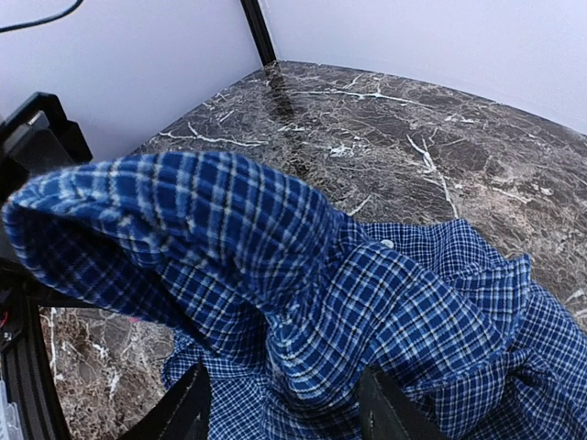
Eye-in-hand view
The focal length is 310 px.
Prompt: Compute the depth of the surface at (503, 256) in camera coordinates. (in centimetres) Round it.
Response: 24 centimetres from the camera.

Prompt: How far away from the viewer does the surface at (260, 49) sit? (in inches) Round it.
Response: Around 28 inches.

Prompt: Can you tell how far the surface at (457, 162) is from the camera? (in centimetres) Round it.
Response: 33 centimetres from the camera.

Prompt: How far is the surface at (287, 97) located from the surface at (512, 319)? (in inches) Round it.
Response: They're about 21 inches apart.

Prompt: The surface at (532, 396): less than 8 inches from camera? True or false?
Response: True.

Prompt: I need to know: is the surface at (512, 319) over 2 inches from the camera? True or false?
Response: True.

